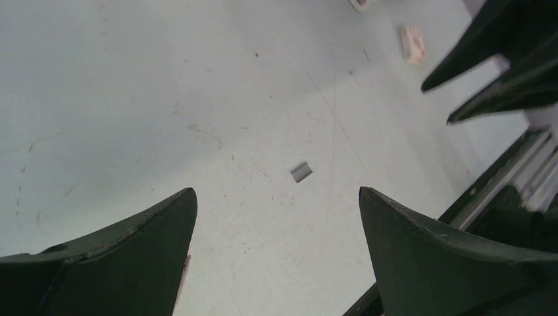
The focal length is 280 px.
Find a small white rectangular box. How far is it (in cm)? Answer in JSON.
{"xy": [411, 35], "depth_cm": 44.9}
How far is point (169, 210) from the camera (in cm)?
11.1
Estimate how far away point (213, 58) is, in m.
0.324
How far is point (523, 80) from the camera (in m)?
0.200
